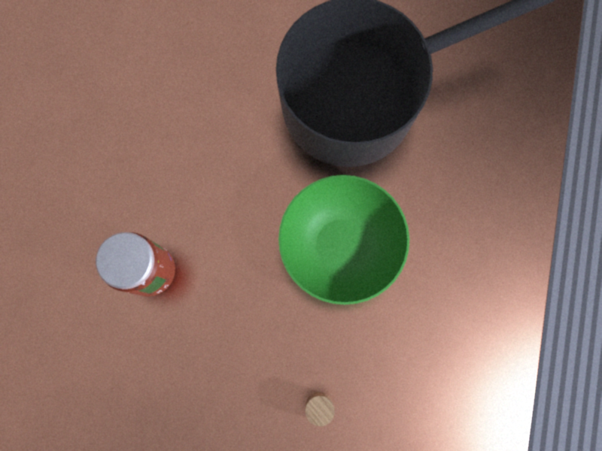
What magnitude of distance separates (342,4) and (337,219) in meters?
0.287

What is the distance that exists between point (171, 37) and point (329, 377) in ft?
1.784

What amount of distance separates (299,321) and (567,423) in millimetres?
913

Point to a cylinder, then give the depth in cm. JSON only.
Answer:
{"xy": [319, 409], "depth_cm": 76.1}

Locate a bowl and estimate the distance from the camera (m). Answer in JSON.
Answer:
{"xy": [344, 240], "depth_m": 0.849}

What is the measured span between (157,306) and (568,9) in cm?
74.2

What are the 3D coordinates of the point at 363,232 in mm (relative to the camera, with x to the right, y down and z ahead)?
(88, 10, 850)

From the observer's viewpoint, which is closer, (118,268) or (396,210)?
(118,268)

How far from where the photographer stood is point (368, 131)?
876 millimetres

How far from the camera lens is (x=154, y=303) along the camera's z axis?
839mm

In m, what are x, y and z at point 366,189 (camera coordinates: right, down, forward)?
(0.089, -0.048, 0.822)

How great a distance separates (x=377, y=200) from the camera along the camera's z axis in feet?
2.710

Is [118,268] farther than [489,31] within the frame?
No

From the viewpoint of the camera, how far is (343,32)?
87.4cm

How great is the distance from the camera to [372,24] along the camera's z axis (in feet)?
2.766

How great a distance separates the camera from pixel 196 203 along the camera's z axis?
0.863m

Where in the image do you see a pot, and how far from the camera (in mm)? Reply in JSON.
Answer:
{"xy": [363, 75], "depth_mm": 890}

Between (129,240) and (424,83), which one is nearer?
(129,240)

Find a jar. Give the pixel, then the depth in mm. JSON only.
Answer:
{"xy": [135, 264], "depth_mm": 723}

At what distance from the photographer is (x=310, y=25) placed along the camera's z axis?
82.3cm

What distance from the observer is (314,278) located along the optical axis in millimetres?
823
